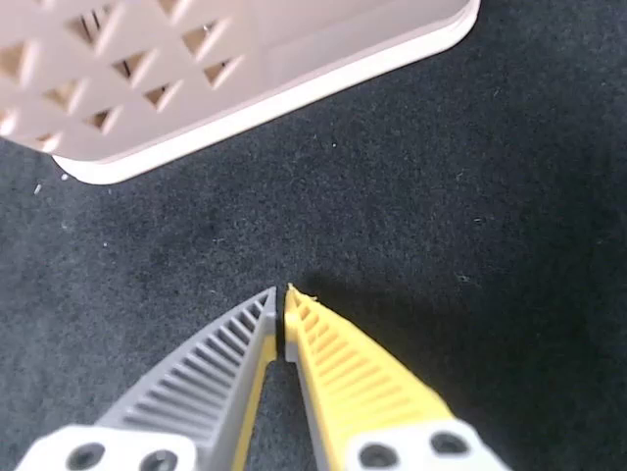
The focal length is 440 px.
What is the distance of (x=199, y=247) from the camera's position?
0.14 m

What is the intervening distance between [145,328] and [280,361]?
0.142 feet

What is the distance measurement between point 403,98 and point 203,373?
0.10 meters

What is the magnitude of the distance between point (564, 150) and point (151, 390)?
0.443 feet

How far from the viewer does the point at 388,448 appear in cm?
7.4

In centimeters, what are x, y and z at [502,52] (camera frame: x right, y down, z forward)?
(6.4, -5.7, 14.3)

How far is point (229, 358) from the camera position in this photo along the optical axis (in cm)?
10.1

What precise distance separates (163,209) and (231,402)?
0.07 meters

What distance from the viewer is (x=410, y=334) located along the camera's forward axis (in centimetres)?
13.6

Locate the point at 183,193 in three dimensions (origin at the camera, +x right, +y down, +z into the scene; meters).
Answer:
(-0.038, -0.011, 0.141)

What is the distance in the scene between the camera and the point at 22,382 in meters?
0.14

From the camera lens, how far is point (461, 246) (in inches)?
5.43

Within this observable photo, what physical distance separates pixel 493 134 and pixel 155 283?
0.379 feet

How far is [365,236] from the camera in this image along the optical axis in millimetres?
138

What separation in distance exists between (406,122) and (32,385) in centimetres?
14.2

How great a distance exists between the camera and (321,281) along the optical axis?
0.452 feet

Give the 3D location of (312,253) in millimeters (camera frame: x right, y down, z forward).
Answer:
(3, 8, 138)

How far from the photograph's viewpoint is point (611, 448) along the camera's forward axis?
132 millimetres
